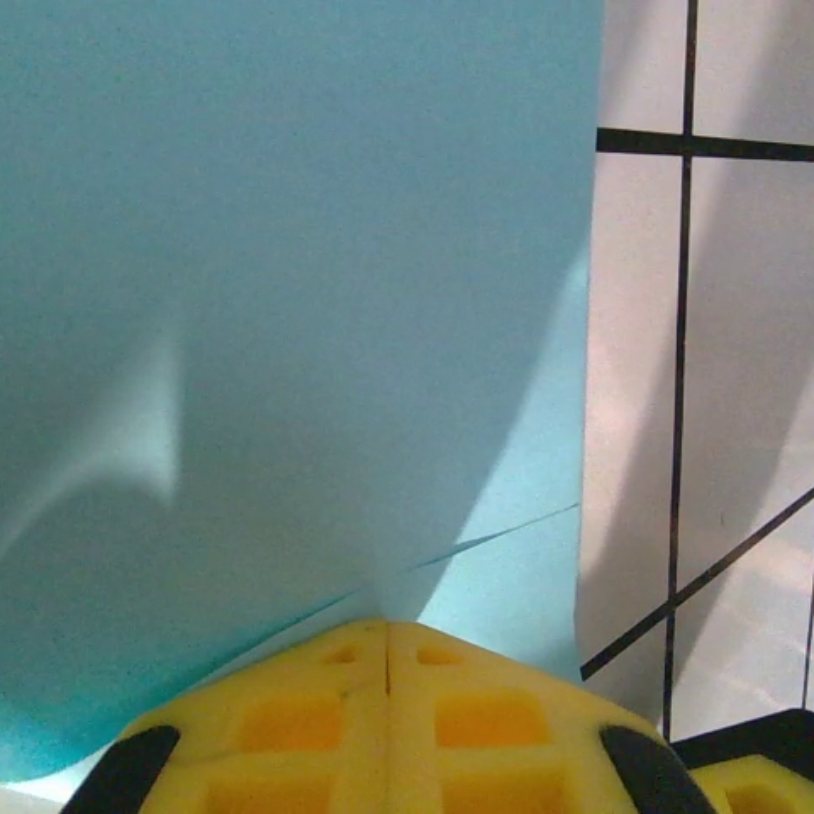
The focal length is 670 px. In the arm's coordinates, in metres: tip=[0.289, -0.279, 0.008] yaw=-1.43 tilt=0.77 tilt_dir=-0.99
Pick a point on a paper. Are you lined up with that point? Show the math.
Paper: at (219, 338)
Where the gripper would land if lowered vertically: (375, 653)
Gap right in the image ≈ -0.023 m
Gap up in the image ≈ 0.046 m
Image right, in the arm's axes = (cos(yaw), sin(yaw)) = (cos(-1.43), sin(-1.43)) = (0.140, -0.990)
Image up, in the arm's axes = (-sin(yaw), cos(yaw)) = (0.990, 0.140)
Move = gap right × image right + gap up × image up = -0.023 × (0.140, -0.990) + 0.046 × (0.990, 0.140) = (0.042, 0.029) m
Target = tip + move = (0.289, -0.279) + (0.042, 0.029) = (0.331, -0.250) m
Length of the move = √(0.042² + 0.029²) = 0.051 m
Lined up (within 0.02 m)? 0.051 ≥ 0.02, so no
